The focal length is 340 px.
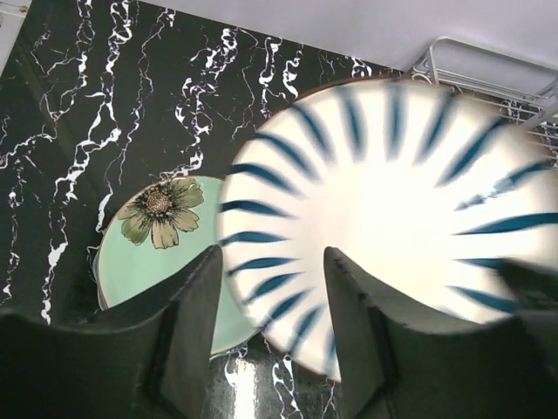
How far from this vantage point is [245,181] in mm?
221

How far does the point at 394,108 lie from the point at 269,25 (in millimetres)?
459

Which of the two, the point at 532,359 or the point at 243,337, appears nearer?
the point at 532,359

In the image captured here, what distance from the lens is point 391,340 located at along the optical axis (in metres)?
0.063

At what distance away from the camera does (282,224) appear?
23.0 cm

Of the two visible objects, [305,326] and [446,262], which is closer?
[446,262]

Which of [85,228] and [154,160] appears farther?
[154,160]

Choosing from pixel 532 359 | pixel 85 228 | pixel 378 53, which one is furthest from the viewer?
pixel 378 53

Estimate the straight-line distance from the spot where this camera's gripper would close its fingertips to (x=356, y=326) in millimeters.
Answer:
65

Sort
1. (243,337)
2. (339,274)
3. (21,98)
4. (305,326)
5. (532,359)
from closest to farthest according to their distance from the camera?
(532,359) → (339,274) → (305,326) → (243,337) → (21,98)

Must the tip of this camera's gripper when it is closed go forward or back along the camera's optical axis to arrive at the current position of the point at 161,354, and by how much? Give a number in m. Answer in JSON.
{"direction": "back", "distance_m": 0.081}

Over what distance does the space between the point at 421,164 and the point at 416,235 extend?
4.3 centimetres

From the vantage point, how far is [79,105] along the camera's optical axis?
431 mm

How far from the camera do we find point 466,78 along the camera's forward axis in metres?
0.635

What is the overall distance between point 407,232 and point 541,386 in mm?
182

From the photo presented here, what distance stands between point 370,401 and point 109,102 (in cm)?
48.0

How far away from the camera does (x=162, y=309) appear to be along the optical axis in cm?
8.0

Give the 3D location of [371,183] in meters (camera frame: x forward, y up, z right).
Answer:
(0.205, 0.017, 0.055)

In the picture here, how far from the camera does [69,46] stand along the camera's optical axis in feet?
1.494

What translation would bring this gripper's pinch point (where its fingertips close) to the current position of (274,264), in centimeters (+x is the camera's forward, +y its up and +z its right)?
(8.9, -1.7, -0.2)

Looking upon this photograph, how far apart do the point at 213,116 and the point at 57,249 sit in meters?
0.257

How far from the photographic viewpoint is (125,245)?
0.358m

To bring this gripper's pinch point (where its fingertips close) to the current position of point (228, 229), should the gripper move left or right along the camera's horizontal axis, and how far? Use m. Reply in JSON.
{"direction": "left", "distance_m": 0.033}

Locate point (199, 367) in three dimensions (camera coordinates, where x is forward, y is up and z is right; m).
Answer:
(0.101, -0.046, -0.024)

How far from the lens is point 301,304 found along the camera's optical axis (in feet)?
0.790

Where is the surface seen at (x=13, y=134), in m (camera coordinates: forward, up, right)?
(0.395, 0.091, -0.313)

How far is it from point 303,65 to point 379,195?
434 millimetres
